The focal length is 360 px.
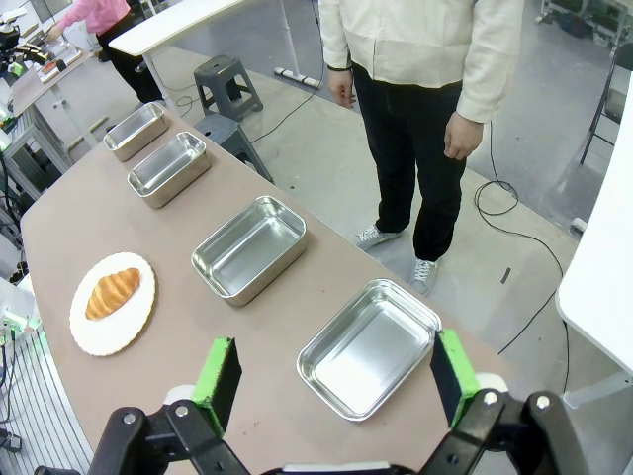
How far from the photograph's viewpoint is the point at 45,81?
4.853 ft

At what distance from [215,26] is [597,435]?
16.205 feet

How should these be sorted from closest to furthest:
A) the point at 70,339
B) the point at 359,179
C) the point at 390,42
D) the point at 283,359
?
1. the point at 283,359
2. the point at 70,339
3. the point at 390,42
4. the point at 359,179

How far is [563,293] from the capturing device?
19.34 inches

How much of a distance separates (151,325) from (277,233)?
286 mm

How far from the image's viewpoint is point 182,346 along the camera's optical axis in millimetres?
553

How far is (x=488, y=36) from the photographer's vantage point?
1.746 feet

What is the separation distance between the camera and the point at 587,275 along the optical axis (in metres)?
0.49

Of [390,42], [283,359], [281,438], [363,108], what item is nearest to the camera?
[281,438]

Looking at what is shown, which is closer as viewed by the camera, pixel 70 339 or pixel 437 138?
pixel 70 339

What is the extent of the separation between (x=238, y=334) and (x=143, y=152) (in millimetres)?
614

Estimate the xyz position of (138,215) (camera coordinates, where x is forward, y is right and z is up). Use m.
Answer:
(0.742, -0.405, 0.068)

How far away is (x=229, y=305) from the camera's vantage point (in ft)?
1.91

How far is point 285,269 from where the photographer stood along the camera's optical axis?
1.966 feet

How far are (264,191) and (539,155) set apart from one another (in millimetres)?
1797

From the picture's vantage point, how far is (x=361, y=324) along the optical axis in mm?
513

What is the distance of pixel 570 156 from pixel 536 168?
299 millimetres

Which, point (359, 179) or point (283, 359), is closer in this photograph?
point (283, 359)

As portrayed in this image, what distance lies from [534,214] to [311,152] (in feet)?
4.27

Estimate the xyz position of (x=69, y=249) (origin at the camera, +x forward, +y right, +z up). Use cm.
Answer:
(73.2, -60.9, -1.1)

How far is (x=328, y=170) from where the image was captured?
6.456 feet

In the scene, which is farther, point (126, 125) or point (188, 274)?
point (126, 125)

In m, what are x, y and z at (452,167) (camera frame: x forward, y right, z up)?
(0.988, 0.401, 0.229)
